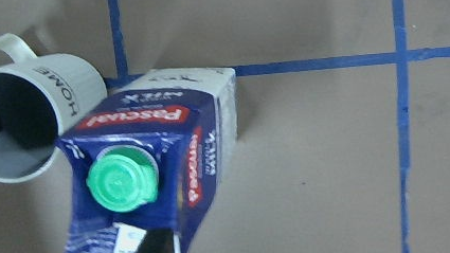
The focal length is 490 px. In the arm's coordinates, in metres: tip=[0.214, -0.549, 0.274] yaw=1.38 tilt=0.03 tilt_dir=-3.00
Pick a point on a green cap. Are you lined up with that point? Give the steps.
Green cap: pixel (124, 175)
Where the gripper would land: (302, 96)
Offset right in the image ~ -0.092 m
Offset up in the image ~ -0.004 m
Image right, in the arm's axes = (cos(yaw), sin(yaw)) = (cos(1.38), sin(1.38)) = (0.190, 0.982)
Image up, in the arm's axes = (-sin(yaw), cos(yaw)) = (-0.982, 0.190)
Move = offset right * image right + offset up * image up = -0.092 * (0.190, 0.982) + (-0.004) * (-0.982, 0.190) = (-0.014, -0.091) m
Target = tip + move = (0.214, -0.549) + (-0.014, -0.091) = (0.200, -0.640) m
Length of the move = sqrt((-0.014)**2 + (-0.091)**2) = 0.092 m
Lined up (within 0.02 m)? 0.092 >= 0.02, so no
